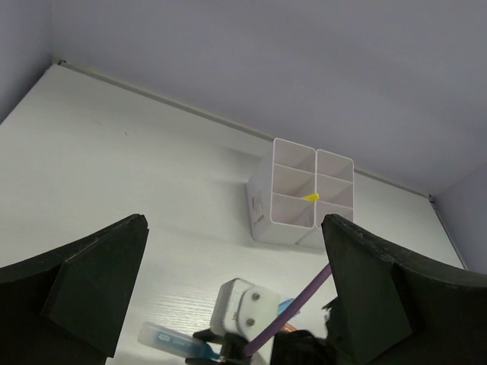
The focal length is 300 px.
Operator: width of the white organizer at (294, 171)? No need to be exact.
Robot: Around 22 cm across.
